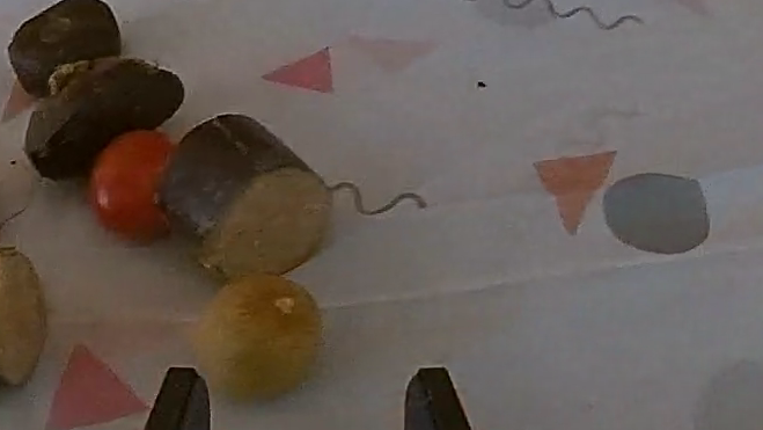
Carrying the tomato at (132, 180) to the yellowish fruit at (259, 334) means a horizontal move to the right in the frame.
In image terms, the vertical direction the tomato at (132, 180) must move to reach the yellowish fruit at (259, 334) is down.
